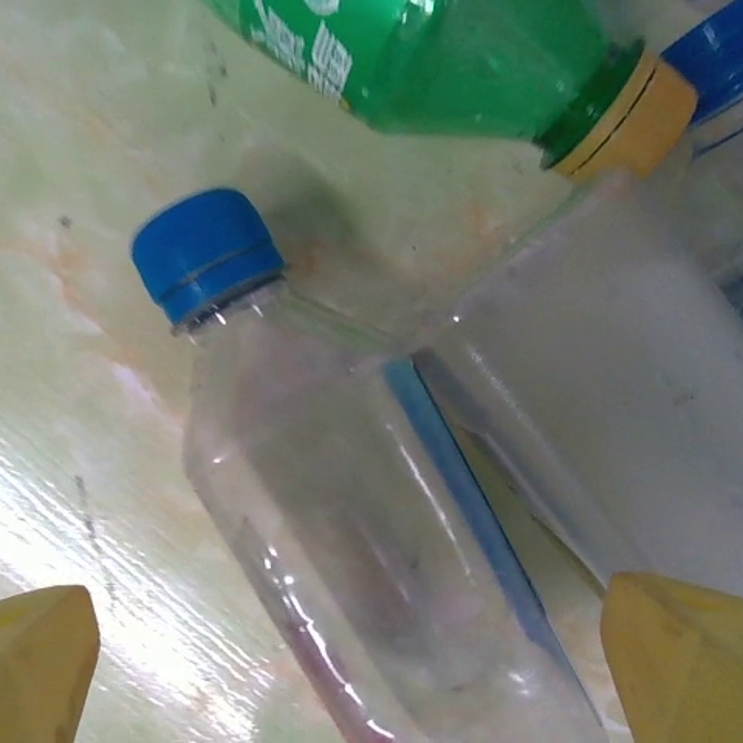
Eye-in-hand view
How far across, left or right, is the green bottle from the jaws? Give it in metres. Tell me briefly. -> Should be 0.021 m to the right.
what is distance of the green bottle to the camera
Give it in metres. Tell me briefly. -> 0.115 m or so.
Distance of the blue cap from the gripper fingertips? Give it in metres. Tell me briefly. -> Approximately 0.075 m.
